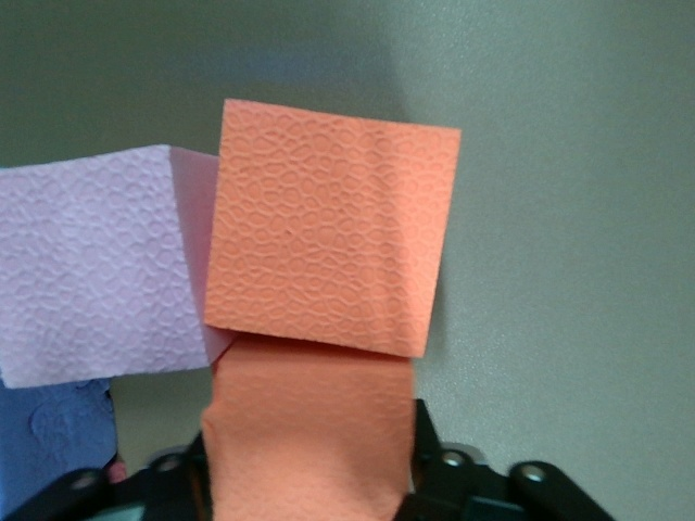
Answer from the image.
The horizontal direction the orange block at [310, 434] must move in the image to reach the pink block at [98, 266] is left.
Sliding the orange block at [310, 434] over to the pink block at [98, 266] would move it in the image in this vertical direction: up.
